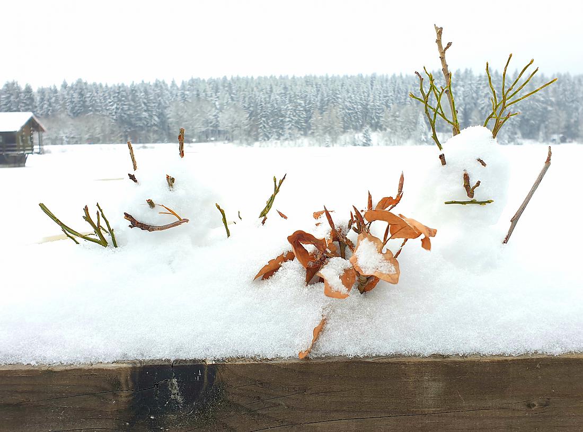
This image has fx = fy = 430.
Q: i need the depth for the surface at (x=254, y=368)
Give it in mm. Number only.
A: 359
Q: Is the brown leaf cluster near (x=345, y=243) or the plant sprig near (x=508, y=96) the nearer one?
A: brown leaf cluster
Q: Roughly how far is the thin branch in snow near (x=529, y=197) from the plant sprig near (x=508, y=96) in the actual scene, in mm? Number only.
A: 117
Q: which is nearer, the dry brown leaf near (x=385, y=255) or the thin branch in snow near (x=529, y=197)
A: dry brown leaf
Q: is the surface at (x=512, y=368) closer than 600 millimeters to the camera
Yes or no?
A: Yes.
Q: Let me know the depth of the surface at (x=395, y=332). Give it in mm. Number only.
A: 369
Q: In this picture, how far from the camera is the surface at (x=174, y=262), in mm? Number only.
A: 456
